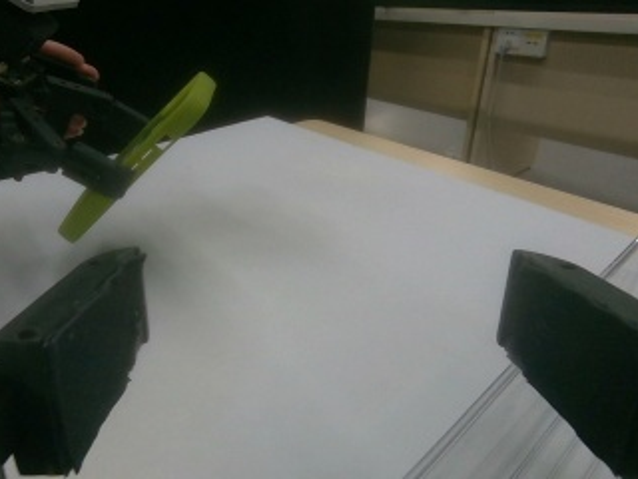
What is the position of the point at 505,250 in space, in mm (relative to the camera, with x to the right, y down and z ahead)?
(149, 9, 361)

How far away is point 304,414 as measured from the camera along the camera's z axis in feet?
0.740

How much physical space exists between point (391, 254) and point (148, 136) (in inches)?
8.04

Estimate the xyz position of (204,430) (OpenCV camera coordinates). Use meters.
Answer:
(-0.058, 0.097, 0.216)

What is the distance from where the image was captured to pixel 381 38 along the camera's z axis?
1944mm

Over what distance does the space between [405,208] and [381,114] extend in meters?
1.812

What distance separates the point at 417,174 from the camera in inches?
19.44

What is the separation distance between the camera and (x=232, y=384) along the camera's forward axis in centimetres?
24.1

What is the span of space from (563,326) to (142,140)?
278 mm

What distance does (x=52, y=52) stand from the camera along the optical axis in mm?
303

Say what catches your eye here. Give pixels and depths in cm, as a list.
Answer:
- case (144,150): 27.5 cm

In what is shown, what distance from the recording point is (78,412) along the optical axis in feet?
0.212

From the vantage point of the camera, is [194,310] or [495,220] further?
[495,220]

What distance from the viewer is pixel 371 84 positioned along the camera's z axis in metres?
2.088

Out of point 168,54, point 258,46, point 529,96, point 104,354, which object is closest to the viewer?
point 104,354

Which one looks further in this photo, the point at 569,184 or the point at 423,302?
the point at 569,184

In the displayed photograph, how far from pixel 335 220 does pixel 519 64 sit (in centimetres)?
149.3

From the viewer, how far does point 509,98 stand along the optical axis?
165.8cm
